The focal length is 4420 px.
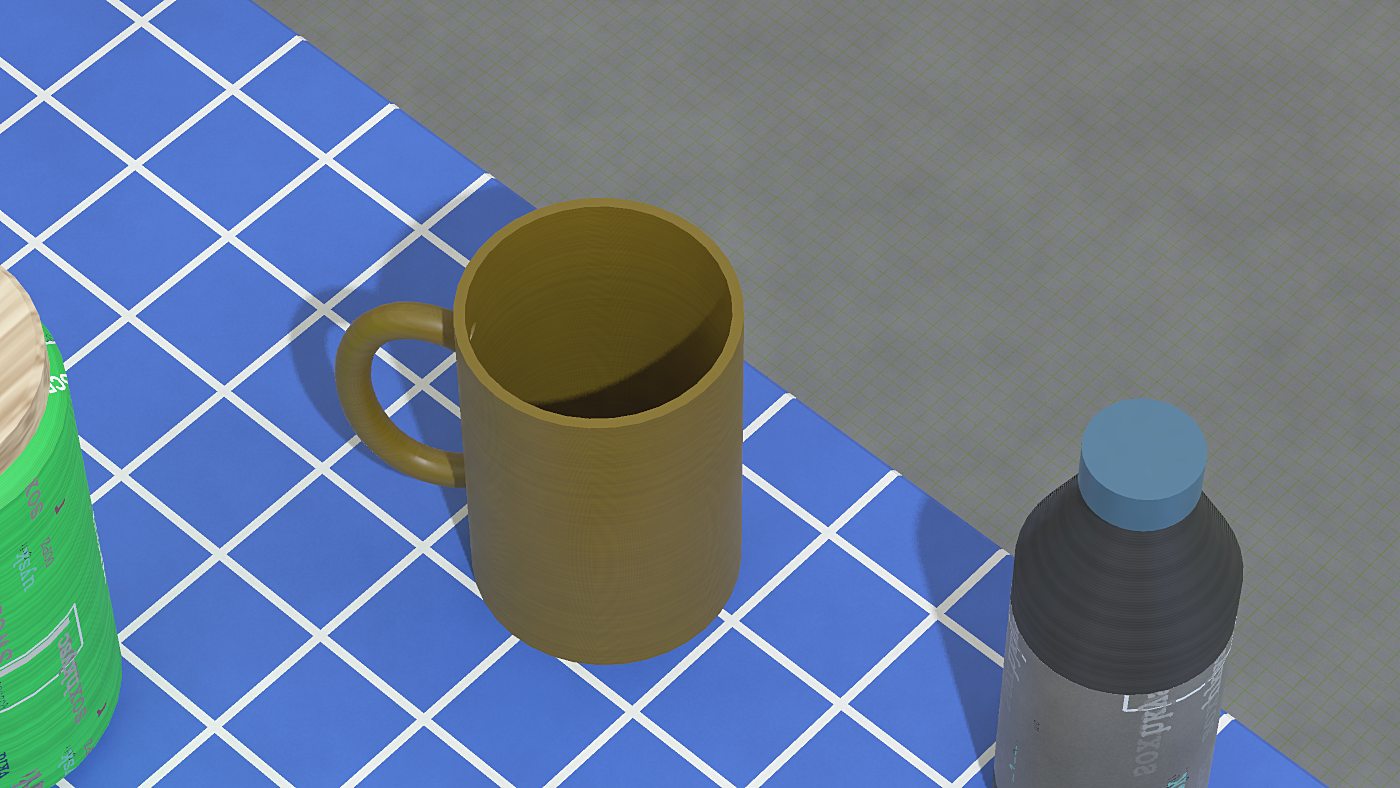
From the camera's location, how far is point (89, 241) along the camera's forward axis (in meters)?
1.298

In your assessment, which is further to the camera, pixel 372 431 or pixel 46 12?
pixel 46 12

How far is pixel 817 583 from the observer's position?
4.021 feet

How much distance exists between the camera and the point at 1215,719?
1129 mm

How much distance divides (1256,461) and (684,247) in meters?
1.269

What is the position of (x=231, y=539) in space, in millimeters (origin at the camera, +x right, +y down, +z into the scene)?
(-131, 41, 1235)

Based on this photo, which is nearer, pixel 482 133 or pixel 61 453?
pixel 61 453

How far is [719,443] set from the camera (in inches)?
45.47

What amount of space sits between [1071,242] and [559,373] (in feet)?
4.239

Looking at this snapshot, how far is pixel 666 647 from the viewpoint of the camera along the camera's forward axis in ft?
3.969

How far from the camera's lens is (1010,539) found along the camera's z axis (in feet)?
7.756

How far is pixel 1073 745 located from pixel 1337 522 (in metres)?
1.280

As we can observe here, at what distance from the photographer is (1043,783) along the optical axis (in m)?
1.136

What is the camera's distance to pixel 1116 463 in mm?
1053

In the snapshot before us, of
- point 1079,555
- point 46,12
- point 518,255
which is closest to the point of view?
point 1079,555

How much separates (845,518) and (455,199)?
16.2 centimetres

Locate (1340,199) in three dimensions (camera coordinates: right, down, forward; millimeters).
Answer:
(363, -110, 2503)
